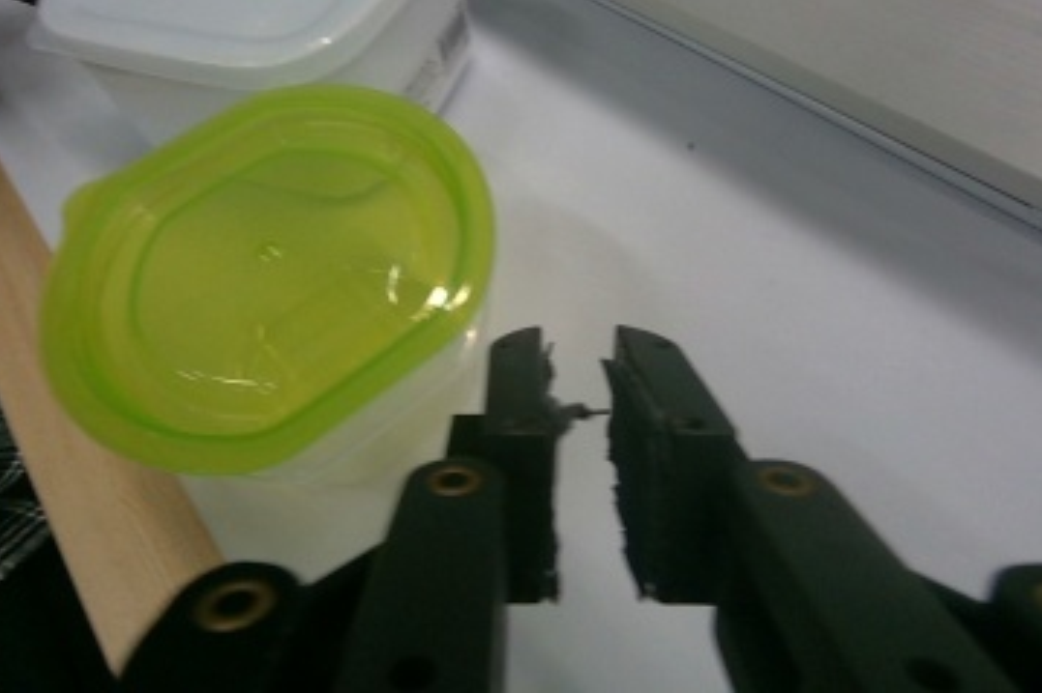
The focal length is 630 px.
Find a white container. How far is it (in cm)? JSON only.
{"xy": [178, 53], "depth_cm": 18.7}
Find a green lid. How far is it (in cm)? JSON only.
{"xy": [271, 271], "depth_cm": 17.4}
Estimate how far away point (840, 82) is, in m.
0.212
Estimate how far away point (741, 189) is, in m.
0.214
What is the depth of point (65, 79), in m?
0.296
